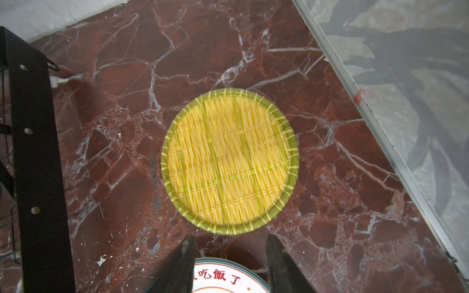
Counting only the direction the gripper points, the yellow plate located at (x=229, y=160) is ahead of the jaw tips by 0.138 m.
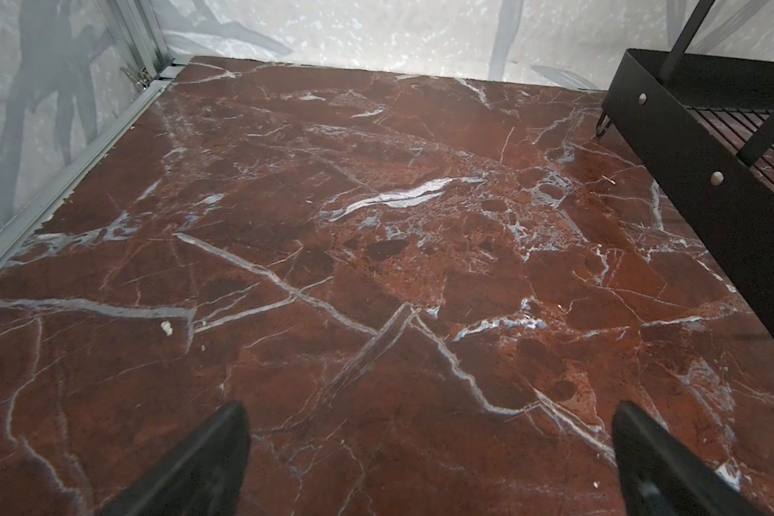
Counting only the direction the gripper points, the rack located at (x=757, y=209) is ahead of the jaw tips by 0.113 m.
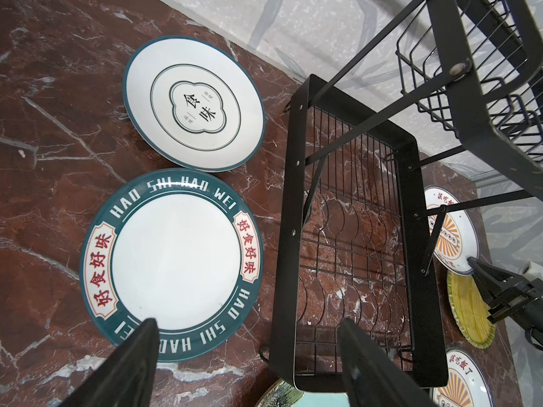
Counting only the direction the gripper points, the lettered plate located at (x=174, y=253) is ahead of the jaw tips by 0.155 m.
